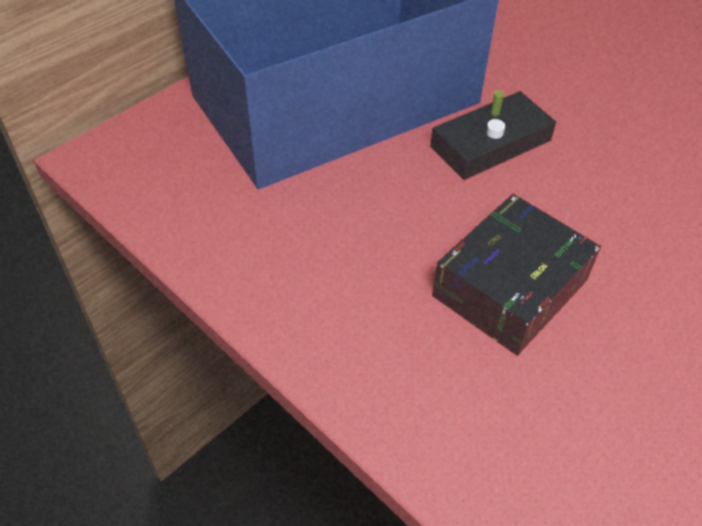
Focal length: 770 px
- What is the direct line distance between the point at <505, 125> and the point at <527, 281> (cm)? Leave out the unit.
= 24.7
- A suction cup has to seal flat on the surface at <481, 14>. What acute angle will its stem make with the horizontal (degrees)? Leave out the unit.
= 0
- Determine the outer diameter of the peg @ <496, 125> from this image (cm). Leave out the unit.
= 1.8
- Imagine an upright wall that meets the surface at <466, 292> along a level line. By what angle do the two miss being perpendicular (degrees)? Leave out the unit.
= 89
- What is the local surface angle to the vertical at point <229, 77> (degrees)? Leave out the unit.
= 0
